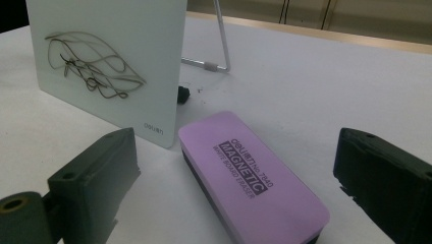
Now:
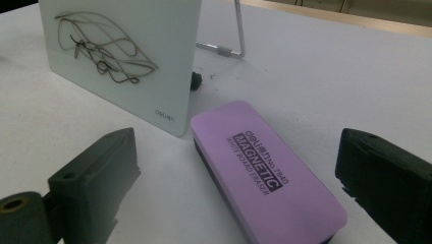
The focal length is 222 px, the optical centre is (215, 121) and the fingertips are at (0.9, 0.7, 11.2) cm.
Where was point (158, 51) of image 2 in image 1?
[146, 66]
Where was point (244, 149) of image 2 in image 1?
[230, 156]
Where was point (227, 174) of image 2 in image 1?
[214, 180]
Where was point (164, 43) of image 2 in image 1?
[151, 58]
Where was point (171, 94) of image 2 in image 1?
[159, 106]
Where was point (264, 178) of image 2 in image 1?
[250, 182]
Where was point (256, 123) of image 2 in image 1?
[241, 131]
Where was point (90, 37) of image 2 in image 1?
[80, 55]
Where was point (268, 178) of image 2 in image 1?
[254, 182]
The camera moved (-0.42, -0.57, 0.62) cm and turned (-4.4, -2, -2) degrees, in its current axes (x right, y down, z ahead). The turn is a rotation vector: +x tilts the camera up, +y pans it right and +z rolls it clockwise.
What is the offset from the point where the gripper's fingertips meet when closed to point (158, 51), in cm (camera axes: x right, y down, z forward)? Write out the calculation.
In image 1: (146, 66)
Lens distortion: small
Without the rotation = (146, 66) rotated by (4.4, 2, 2) degrees = (155, 46)
Parallax in y = 46 - 51 = -5 px, too small to triangulate
Depth ~ 17.1 cm
Right of the camera = (x - centre x) * depth / focal length = (158 - 215) * 17.1 / 222 = -4.4 cm
Down from the camera = (y - centre y) * depth / focal length = (51 - 121) * 17.1 / 222 = -5.4 cm
Offset = (right, down, depth) - fingertips = (-4.4, -5.4, 17.1) - (0.9, 0.7, 11.2) = (-5.3, -6.1, 5.9) cm
Would the fingertips close on that exact spot? no
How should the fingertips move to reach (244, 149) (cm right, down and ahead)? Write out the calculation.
In image 1: (230, 156)
Lens distortion: small
Without the rotation = (230, 156) rotated by (4.4, 2, 2) degrees = (237, 139)
Parallax in y = 139 - 149 = -10 px
Pixels from centre = 139 - 121 = 18 px
Depth = (focal length * move down - pixels from centre * move ahead) / parallax = (222 * (-0.57) - 18 * 0.62) / (-10) = (-126.54 - 11.16) / (-10) = -137.7 / (-10) = 13.8 cm
Right of the camera = (x - centre x) * depth / focal length = (244 - 215) * 13.8 / 222 = 1.8 cm
Down from the camera = (y - centre y) * depth / focal length = (149 - 121) * 13.8 / 222 = 1.7 cm
Offset = (right, down, depth) - fingertips = (1.8, 1.7, 13.8) - (0.9, 0.7, 11.2) = (0.9, 1.0, 2.6) cm
Would the fingertips close on that exact spot? no
